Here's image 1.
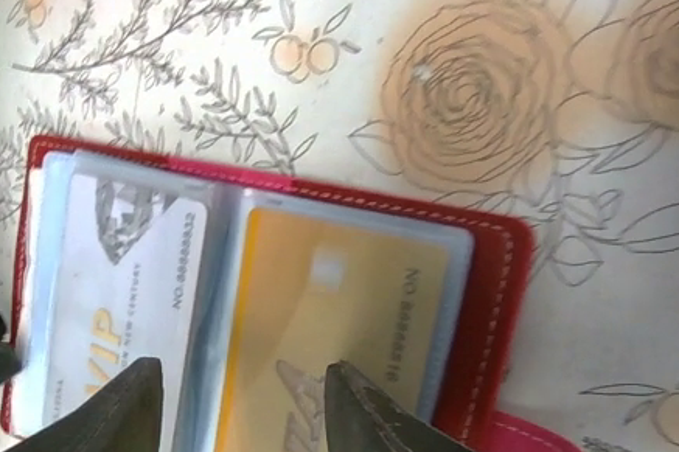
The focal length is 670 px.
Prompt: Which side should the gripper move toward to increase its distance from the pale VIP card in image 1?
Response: right

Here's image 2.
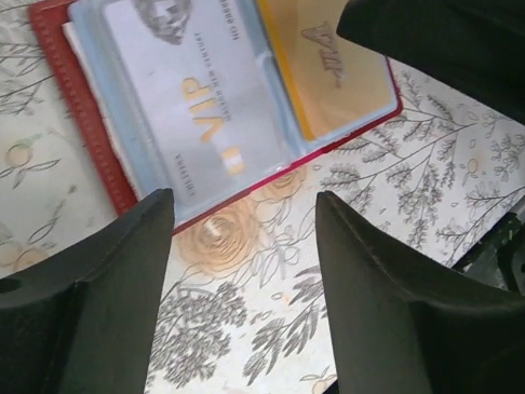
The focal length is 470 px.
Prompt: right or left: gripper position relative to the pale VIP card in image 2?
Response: right

